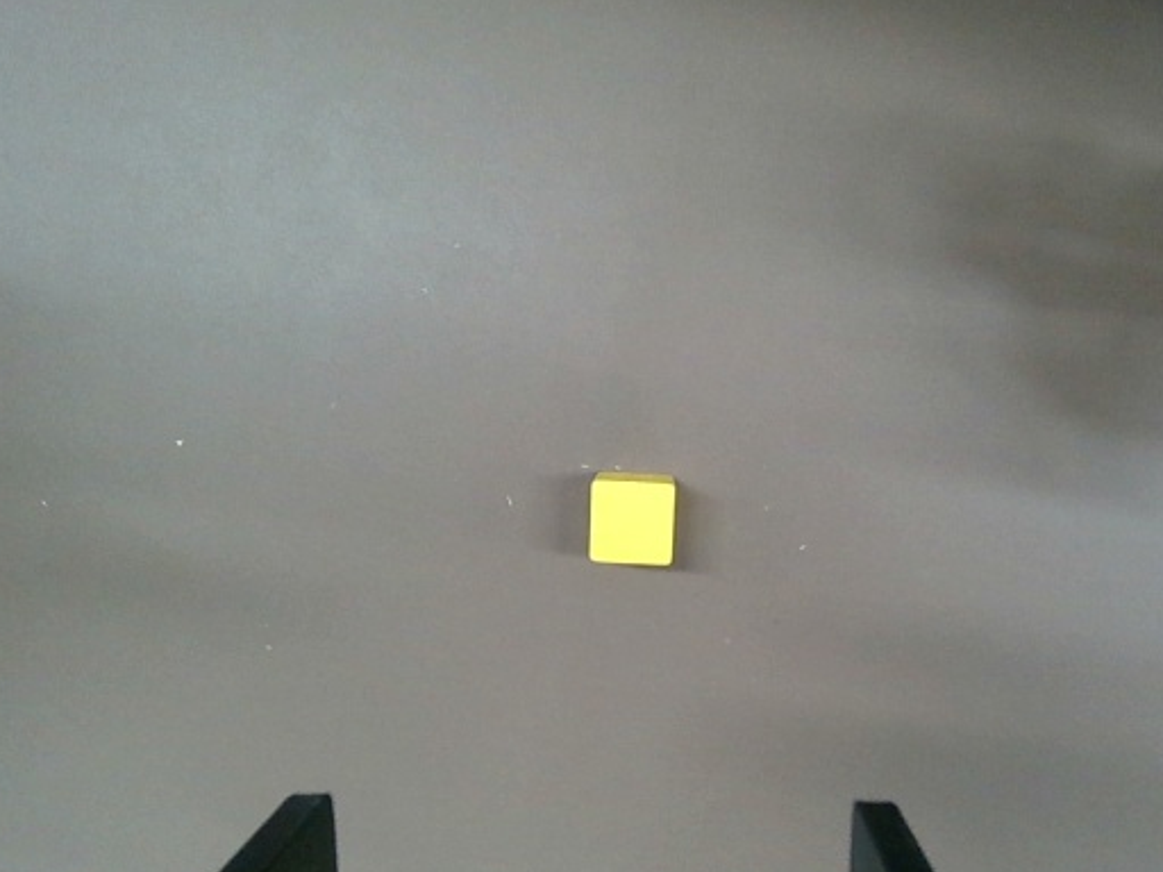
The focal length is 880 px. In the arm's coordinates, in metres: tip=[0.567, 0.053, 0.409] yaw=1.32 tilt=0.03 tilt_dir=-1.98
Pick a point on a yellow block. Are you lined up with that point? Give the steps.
Yellow block: at (632, 505)
Going straight down, the gripper lands at: (652, 534)
Error right in the image ≈ -0.012 m
Error up in the image ≈ 0.018 m
Image right, in the arm's axes = (cos(yaw), sin(yaw)) = (cos(1.32), sin(1.32)) = (0.248, 0.969)
Image up, in the arm's axes = (-sin(yaw), cos(yaw)) = (-0.969, 0.248)
Move = error right × image right + error up × image up = -0.012 × (0.248, 0.969) + 0.018 × (-0.969, 0.248) = (-0.020, -0.007) m
New position = tip + move = (0.567, 0.053) + (-0.020, -0.007) = (0.547, 0.046) m
Length of the move = √((-0.020)² + (-0.007)²) = 0.021 m
Lined up (within 0.02 m)? 0.021 ≥ 0.02, so no
